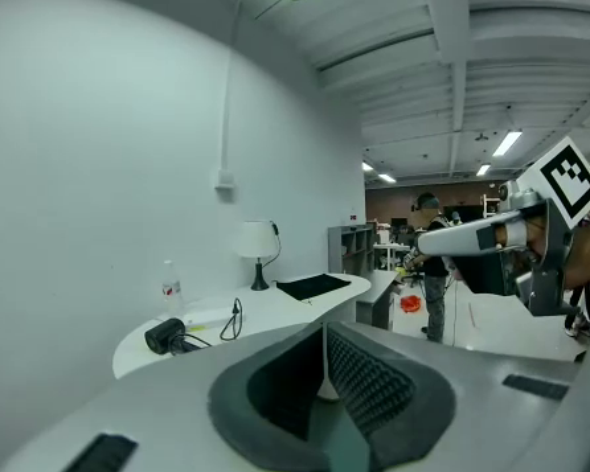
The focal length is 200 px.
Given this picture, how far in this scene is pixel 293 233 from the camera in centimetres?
140.7

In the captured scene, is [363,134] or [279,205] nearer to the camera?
[279,205]

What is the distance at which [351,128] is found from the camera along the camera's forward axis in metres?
2.11

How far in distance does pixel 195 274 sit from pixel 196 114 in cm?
76.3

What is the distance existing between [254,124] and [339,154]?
1.07 meters

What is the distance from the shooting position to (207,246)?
0.94m

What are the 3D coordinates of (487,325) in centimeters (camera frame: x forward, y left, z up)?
(166.6, -230.3, -115.8)

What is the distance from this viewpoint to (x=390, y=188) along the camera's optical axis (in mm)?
4714

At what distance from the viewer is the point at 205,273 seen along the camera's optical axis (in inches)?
37.09

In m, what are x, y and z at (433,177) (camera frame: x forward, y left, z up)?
(4.234, -3.506, 1.495)

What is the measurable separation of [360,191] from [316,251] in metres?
1.15

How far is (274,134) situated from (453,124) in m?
2.80

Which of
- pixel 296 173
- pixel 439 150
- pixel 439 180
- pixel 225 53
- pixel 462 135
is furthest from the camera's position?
pixel 439 180

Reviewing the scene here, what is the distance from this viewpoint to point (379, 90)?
73.13 inches

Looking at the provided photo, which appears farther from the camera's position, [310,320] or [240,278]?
[240,278]

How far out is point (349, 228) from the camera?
185.8 centimetres

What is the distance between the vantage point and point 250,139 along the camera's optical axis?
3.606 ft

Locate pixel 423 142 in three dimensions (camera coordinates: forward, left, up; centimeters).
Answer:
(303.7, -238.5, 178.1)

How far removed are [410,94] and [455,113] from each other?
62.0cm

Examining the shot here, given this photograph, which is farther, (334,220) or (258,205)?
(334,220)

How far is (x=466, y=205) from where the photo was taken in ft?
12.91

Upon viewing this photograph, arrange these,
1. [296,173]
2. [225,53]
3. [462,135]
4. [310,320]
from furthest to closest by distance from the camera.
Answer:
[462,135] > [296,173] > [225,53] > [310,320]

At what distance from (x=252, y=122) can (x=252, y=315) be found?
41.19 inches
